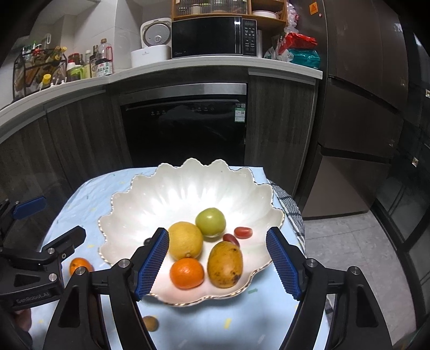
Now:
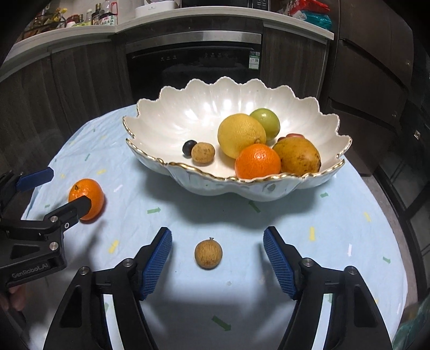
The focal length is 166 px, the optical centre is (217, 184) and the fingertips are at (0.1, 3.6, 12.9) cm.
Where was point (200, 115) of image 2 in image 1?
[168, 200]
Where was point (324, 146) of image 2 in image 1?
[257, 250]
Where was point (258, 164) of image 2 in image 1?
[183, 277]
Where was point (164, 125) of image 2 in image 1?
[135, 214]
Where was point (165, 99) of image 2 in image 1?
[137, 188]
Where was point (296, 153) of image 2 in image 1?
[215, 269]
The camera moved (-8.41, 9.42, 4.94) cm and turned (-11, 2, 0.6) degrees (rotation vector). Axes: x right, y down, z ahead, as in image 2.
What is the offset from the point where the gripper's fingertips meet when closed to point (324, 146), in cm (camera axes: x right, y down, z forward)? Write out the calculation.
In image 1: (257, 250)
Lens distortion: too large to triangulate
Depth by eye ≈ 17.9 cm
Right of the camera ≈ 13.9 cm
Down from the camera ≈ -5.0 cm
From the fingertips = (right, down, depth) − fingertips = (13.9, -5.0, 17.9) − (0.1, 3.6, 12.9) = (13.8, -8.6, 5.0) cm
Between the fingers? no
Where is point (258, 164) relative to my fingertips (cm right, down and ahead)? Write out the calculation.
In image 1: (183, 277)
Lens distortion: too large to triangulate
Depth by eye ≈ 13.9 cm
Right of the camera = (x − centre x) × depth / focal length = (258 − 217) × 13.9 / 166 = 3.4 cm
Down from the camera = (y − centre y) × depth / focal length = (164 − 184) × 13.9 / 166 = -1.7 cm
From the fingertips = (right, down, depth) − fingertips = (3.4, -1.7, 13.9) − (0.1, 3.6, 12.9) = (3.3, -5.3, 1.0) cm
Between the fingers? no
